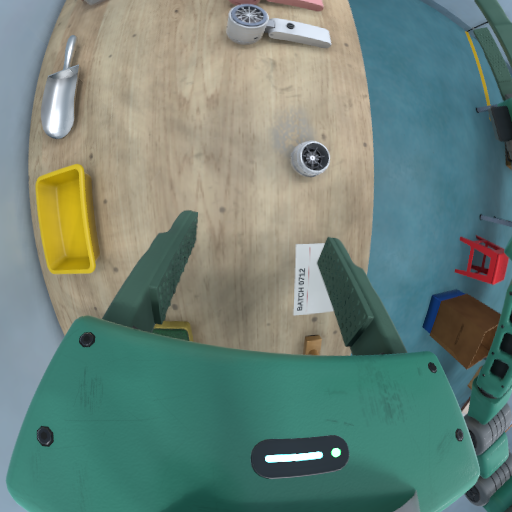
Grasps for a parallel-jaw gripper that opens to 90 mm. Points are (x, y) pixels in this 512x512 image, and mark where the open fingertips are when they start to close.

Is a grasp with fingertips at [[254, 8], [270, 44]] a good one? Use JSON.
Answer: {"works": true}

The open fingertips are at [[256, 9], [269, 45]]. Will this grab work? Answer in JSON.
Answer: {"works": true}

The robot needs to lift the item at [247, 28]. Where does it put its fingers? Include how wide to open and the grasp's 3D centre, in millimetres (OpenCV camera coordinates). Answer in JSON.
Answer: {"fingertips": [[272, 16], [274, 40]], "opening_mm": 58, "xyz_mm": [26, -351, 217]}

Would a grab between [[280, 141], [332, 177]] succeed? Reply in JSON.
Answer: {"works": true}

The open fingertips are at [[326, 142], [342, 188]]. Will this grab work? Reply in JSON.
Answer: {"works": false, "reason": "slips"}

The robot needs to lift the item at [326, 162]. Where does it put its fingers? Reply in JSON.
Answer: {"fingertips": [[295, 138], [317, 184]]}

